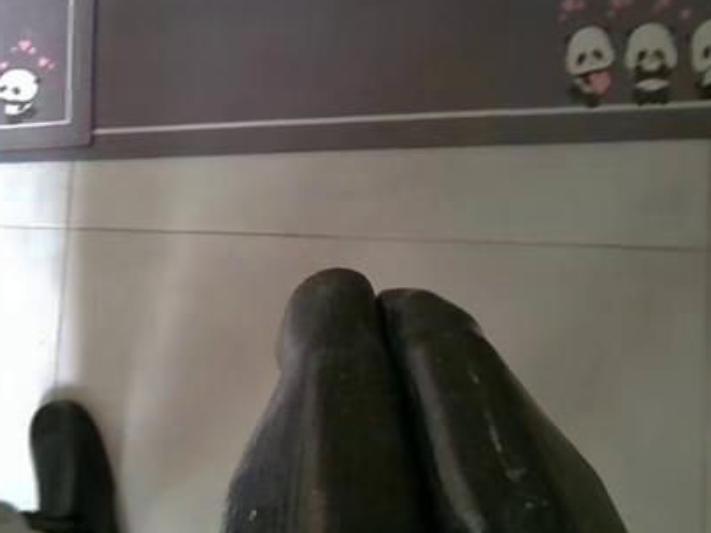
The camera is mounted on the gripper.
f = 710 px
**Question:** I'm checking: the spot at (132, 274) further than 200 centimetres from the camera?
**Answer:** no

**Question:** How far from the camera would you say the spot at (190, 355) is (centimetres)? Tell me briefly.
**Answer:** The camera sees the spot at (190, 355) at a depth of 63.8 centimetres.

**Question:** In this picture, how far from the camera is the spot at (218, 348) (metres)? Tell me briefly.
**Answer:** Seen from the camera, the spot at (218, 348) lies at a depth of 0.636 metres.

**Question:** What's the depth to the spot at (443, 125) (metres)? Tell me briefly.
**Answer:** From the lens, the spot at (443, 125) is about 0.630 metres away.

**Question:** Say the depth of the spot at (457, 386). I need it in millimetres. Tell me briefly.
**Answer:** From the lens, the spot at (457, 386) is about 68 millimetres away.

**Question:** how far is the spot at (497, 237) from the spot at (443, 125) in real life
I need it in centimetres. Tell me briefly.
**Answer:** Between the spot at (443, 125) and the spot at (497, 237), the distance is 10.9 centimetres.

